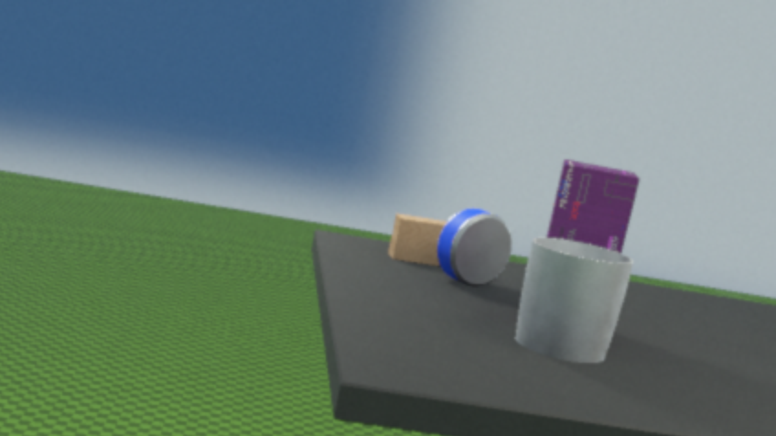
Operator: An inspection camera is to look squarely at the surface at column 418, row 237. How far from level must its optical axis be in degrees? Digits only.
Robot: 0
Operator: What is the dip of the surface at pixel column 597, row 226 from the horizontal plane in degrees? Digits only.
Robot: 90
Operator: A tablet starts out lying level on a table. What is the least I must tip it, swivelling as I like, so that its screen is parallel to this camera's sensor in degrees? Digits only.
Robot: 81
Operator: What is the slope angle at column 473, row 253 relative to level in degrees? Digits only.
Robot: 90
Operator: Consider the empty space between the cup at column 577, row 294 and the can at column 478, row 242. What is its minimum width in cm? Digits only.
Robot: 15.9
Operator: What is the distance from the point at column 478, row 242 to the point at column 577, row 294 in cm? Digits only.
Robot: 24.9
